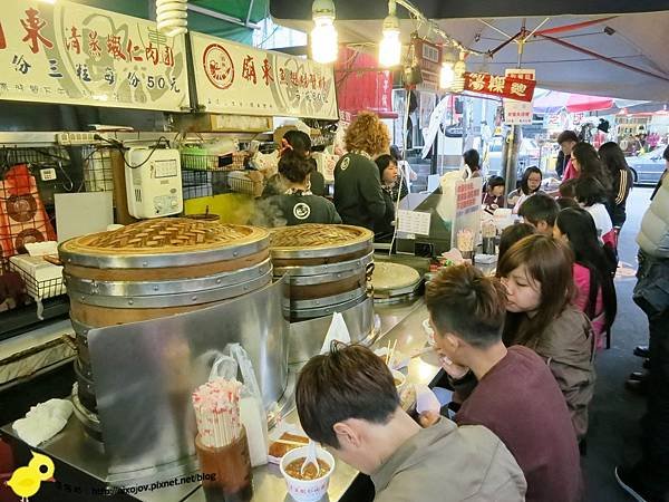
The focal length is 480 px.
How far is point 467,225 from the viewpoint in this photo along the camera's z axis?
3.23 meters

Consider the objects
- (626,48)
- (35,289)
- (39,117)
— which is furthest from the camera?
(626,48)

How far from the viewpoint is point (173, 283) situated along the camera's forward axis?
47.3 inches

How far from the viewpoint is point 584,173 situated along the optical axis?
4.32 meters

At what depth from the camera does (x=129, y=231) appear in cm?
140

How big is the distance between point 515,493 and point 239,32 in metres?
6.25

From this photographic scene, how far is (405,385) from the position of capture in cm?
158

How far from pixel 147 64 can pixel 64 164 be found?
888 mm

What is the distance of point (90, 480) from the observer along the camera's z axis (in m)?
1.21

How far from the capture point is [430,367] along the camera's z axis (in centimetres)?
184

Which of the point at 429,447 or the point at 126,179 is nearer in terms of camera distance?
the point at 429,447

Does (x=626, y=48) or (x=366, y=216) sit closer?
(x=366, y=216)

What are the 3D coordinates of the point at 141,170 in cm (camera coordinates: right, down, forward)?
(-110, -46, 270)

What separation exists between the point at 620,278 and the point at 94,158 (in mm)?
6302

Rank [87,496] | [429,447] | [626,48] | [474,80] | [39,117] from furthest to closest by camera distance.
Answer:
[626,48] → [474,80] → [39,117] → [87,496] → [429,447]

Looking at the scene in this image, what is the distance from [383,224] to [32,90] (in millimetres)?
2625

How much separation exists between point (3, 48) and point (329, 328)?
7.22ft

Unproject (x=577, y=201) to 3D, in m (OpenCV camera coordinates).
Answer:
(1.95, -0.40, 3.83)

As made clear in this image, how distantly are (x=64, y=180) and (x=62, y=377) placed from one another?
55.7 inches

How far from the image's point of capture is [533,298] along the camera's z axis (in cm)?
189

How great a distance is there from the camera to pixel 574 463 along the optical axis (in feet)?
4.56

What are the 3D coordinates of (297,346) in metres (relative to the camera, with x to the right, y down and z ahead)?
(-0.14, 0.35, 1.73)

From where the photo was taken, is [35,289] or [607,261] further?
[607,261]
